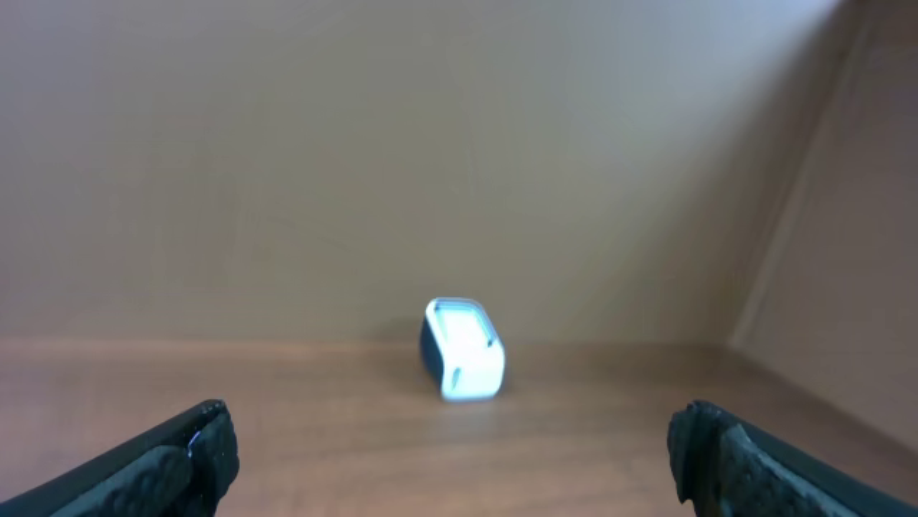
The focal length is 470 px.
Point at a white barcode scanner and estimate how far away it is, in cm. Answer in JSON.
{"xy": [461, 342], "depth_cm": 61.7}
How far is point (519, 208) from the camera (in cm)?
73.4
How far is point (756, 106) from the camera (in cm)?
85.2
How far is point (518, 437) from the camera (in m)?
0.561
